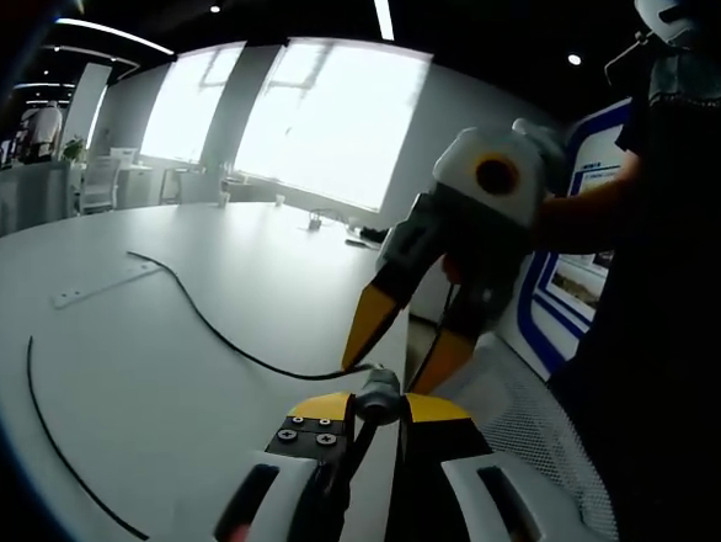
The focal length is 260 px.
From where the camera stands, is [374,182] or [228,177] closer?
[374,182]

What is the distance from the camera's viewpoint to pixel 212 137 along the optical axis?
275.5cm

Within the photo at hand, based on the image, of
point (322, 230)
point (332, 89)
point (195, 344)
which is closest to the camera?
point (195, 344)

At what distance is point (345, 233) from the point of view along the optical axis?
1.631 metres

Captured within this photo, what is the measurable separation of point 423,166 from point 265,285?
6.782ft

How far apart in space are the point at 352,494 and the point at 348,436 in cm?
20.3

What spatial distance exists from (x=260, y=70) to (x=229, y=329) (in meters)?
3.509

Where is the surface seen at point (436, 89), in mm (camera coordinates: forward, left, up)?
(1998, -696, 1766)

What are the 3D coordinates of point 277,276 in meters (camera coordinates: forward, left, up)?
(0.666, 0.220, -0.014)

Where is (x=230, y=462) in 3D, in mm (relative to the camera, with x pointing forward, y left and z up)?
(184, 134, -189)

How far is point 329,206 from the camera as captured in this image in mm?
2574

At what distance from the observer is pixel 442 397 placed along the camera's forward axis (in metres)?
0.317

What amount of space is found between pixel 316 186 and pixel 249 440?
2653 mm

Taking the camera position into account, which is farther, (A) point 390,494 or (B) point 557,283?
(B) point 557,283

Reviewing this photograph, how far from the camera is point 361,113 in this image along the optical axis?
233.1 cm

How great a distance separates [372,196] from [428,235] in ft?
8.026

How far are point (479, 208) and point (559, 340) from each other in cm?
171.6

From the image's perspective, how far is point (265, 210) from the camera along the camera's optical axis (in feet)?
5.210

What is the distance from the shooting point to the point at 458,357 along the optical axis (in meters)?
0.128

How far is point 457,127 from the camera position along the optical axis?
80.25 inches

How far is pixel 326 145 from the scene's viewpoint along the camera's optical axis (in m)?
2.498

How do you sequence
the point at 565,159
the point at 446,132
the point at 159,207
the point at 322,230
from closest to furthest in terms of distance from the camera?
the point at 565,159 < the point at 159,207 < the point at 322,230 < the point at 446,132

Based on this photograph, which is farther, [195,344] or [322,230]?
[322,230]
